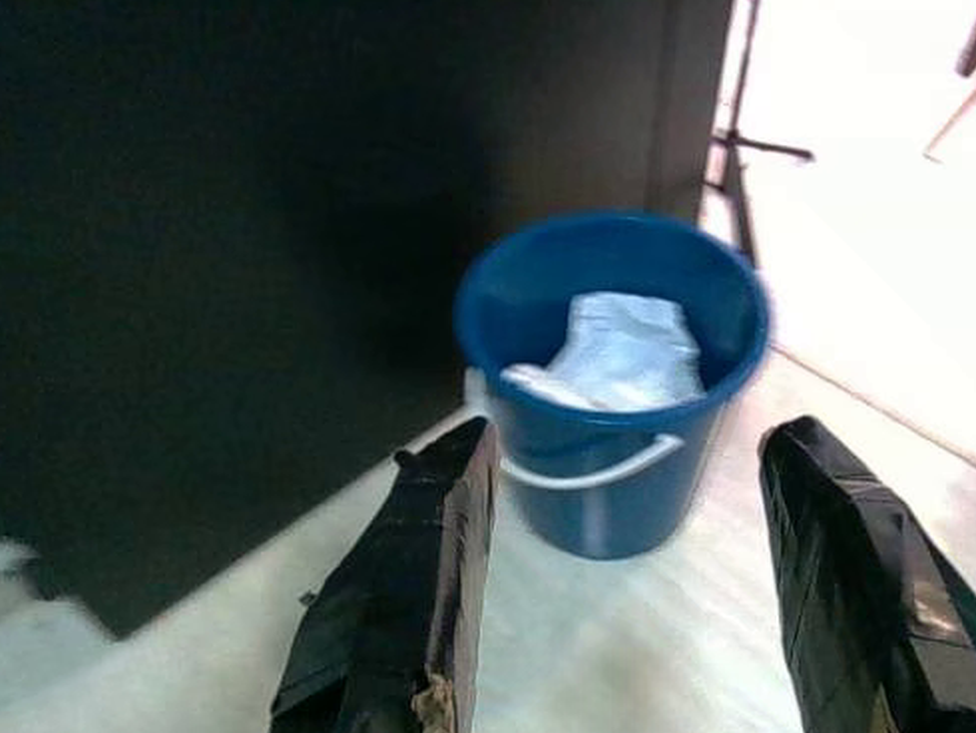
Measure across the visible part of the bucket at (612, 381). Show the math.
Real span ≈ 25.1 cm
Edge pixels: (457, 305), (713, 430)
Apparent span = √((713 - 457)² + (430 - 305)²) = 285 px
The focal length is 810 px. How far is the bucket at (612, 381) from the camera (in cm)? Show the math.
Depth = focal length · real span / apparent span = 810 · 25.1 / 285 = 71.3 cm
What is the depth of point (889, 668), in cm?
6.9
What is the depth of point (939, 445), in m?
0.975
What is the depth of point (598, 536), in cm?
82.9
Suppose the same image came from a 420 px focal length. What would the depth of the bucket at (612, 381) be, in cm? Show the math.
Depth = focal length · real span / apparent span = 420 · 25.1 / 285 = 37.0 cm
